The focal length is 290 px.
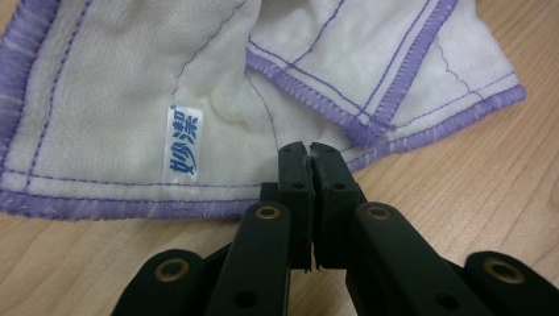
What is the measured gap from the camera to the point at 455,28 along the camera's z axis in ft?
0.427

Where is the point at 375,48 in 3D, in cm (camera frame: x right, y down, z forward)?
(4.1, -4.8, 12.3)

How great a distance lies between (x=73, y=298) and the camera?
99 millimetres

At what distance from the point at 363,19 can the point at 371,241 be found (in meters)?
0.104

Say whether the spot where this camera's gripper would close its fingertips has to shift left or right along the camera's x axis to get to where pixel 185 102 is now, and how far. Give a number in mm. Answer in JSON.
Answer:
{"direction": "left", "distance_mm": 40}

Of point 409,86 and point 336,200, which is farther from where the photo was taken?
point 409,86

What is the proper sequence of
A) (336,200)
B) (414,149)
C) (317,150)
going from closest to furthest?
1. (336,200)
2. (317,150)
3. (414,149)

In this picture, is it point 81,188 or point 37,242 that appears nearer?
point 81,188

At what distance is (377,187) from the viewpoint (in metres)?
0.112

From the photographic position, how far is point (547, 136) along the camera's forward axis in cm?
11.9

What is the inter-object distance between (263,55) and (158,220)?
0.075 m

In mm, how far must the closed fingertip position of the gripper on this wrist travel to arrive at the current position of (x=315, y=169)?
26

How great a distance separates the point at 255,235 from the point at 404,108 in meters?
0.088

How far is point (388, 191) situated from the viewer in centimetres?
11.1

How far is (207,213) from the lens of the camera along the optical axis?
0.304ft

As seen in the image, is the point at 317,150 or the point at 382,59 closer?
the point at 317,150

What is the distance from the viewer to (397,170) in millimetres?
114

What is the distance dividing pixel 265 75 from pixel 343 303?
86mm

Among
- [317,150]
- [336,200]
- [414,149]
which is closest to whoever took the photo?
[336,200]

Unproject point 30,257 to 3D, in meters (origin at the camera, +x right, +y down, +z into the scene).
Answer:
(-0.091, 0.036, 0.104)

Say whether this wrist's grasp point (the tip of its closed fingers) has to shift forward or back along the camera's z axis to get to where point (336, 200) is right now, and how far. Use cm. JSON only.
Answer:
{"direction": "back", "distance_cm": 4.0}

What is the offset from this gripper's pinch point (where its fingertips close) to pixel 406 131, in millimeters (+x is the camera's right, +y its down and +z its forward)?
(43, -19, 4)

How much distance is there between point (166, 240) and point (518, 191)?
0.446 ft

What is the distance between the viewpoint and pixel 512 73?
4.89 inches

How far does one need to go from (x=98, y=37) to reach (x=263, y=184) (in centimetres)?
5.9

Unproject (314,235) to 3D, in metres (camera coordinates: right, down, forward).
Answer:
(0.010, 0.022, 0.082)

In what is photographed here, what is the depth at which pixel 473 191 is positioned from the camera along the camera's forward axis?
110 mm
